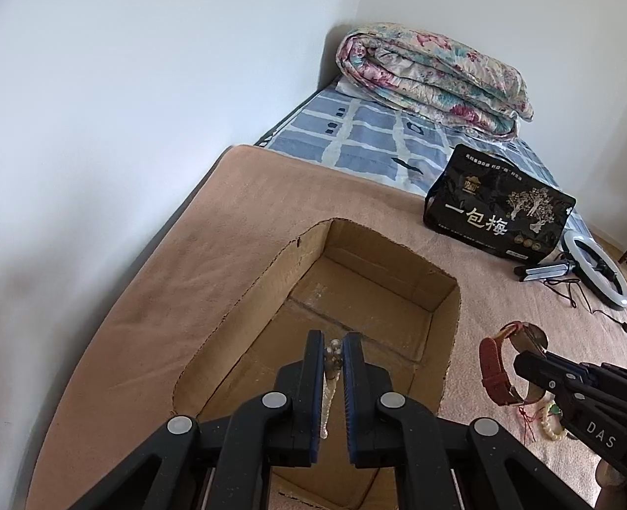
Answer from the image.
Estimate the distance from the camera to point column 317, row 37.
736 mm
what's the real distance the red watch at pixel column 496, row 367 to the open cardboard box at pixel column 231, row 317
193 mm
Identify the one closer to the camera: the black bag at pixel column 498, row 213 or the open cardboard box at pixel column 231, row 317.
The open cardboard box
Estimate the distance from the camera to point column 387, row 60.
852 mm
Could you estimate how far point column 90, row 117 is from the camera?
192 mm
Next, the distance between point column 182, row 93 and point column 317, row 37.
636 mm
Taking depth into account, what's the distance between the black bag at pixel column 498, row 213 and point column 387, row 60?
739 mm
